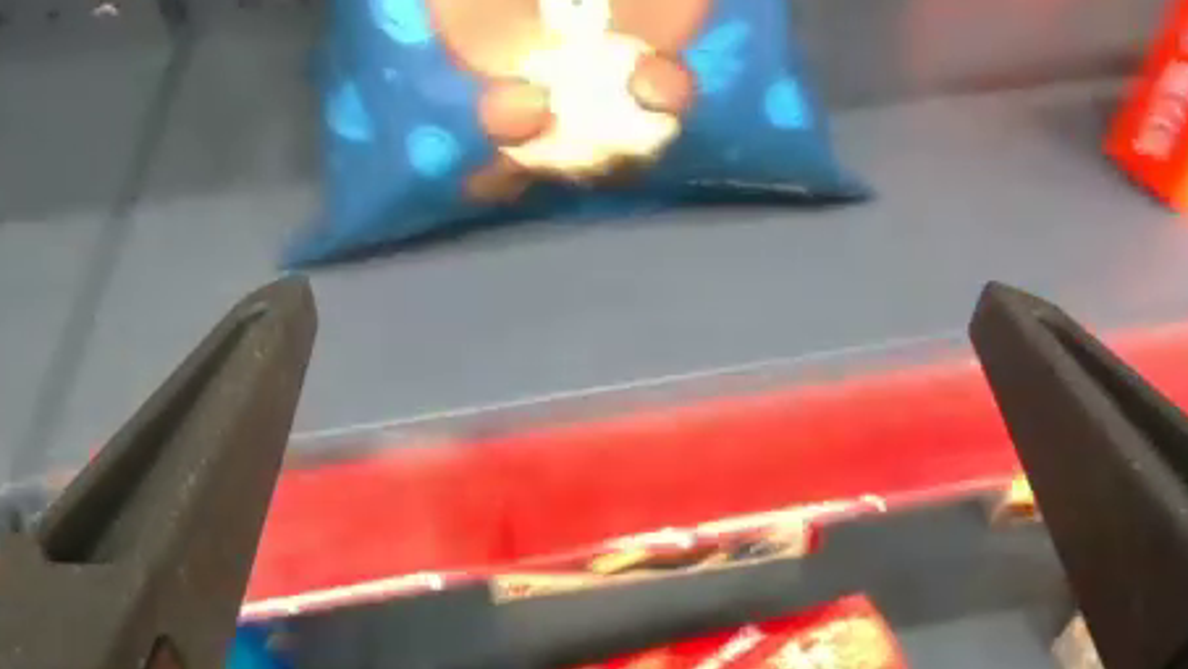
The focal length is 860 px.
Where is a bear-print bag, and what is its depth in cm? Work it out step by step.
Position in the image: (559, 74)
Edges: (316, 62), (787, 6)
Span in pixels = √((787 - 316)² + (62 - 6)²) = 474 px
Physical span ≈ 15.7 cm
Distance from the camera = focal length × physical span / span in pixels = 860 × 15.7 / 474 = 28.5 cm
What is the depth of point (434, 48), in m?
0.27
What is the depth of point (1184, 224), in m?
0.30
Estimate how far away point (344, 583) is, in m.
0.26
